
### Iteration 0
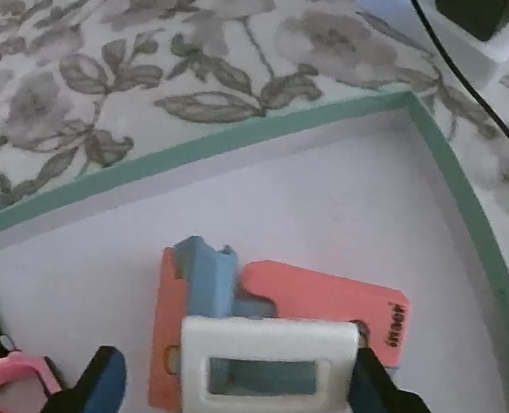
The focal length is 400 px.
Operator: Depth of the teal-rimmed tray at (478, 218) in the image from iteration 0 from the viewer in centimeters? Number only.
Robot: 15.1

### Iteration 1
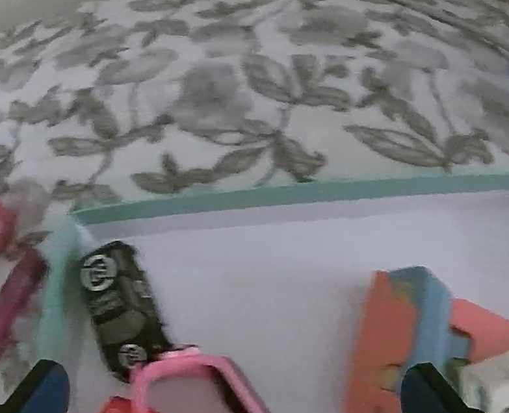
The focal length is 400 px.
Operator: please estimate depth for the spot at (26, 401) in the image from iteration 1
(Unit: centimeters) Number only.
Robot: 7.3

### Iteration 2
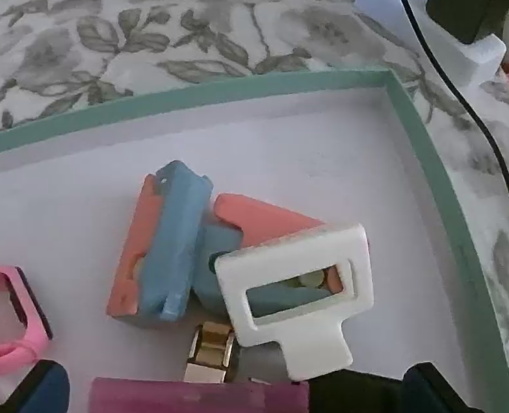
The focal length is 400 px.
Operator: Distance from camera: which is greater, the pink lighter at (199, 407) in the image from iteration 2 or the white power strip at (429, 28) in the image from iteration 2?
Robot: white power strip
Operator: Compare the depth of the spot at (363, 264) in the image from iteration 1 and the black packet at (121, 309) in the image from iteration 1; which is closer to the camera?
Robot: black packet at (121, 309) in the image from iteration 1

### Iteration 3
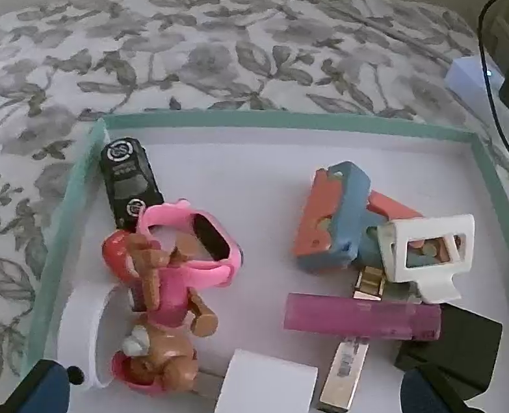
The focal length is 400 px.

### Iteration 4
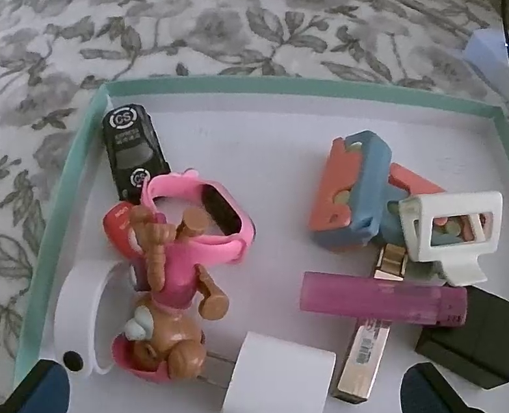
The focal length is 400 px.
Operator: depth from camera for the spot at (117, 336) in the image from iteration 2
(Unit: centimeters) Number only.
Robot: 16.1
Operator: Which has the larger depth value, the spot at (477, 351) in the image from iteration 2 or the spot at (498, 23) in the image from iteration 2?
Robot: spot at (498, 23) in the image from iteration 2
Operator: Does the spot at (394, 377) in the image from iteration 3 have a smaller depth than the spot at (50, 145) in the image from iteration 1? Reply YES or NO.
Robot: YES.
